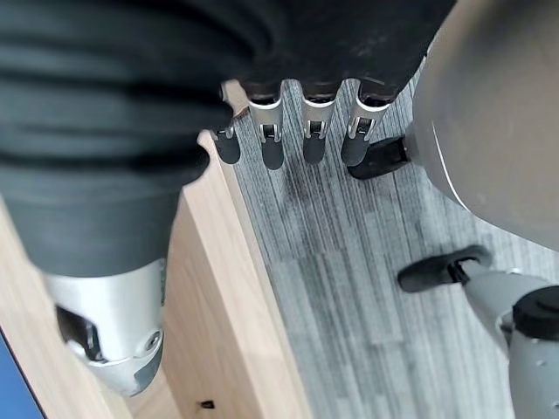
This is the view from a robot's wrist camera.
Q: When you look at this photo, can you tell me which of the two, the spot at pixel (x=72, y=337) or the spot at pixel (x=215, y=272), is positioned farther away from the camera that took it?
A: The spot at pixel (x=215, y=272)
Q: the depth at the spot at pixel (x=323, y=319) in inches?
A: Approximately 25.3 in
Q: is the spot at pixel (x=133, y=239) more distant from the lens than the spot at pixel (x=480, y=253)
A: No
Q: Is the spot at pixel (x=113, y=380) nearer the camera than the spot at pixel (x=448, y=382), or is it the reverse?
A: The spot at pixel (x=113, y=380)
